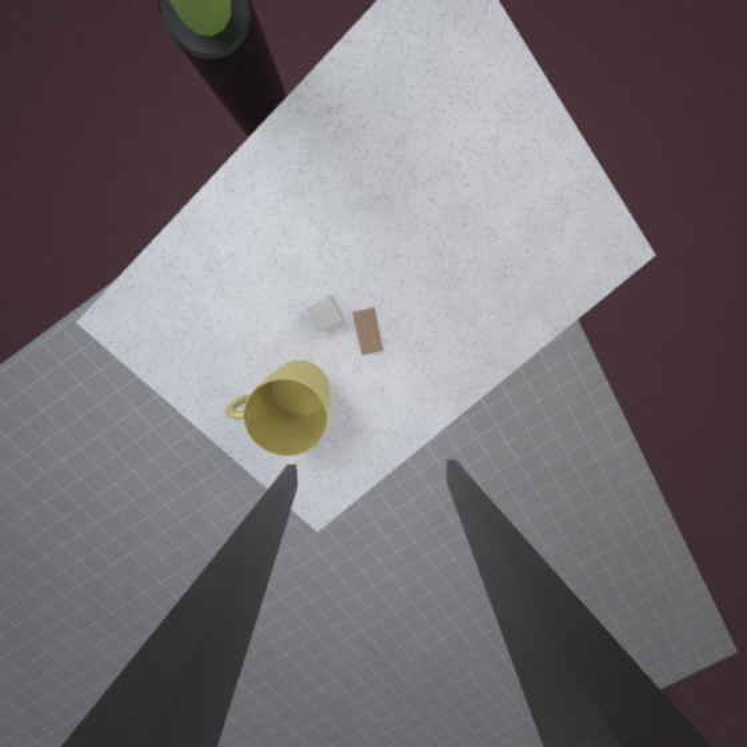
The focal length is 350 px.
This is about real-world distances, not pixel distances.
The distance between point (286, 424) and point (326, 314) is 15 cm.
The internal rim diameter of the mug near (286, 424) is 9 cm.
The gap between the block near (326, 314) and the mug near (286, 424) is 4 cm.
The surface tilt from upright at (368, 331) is 90°.
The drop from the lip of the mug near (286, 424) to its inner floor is 10 cm.
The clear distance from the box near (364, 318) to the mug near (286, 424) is 5 cm.
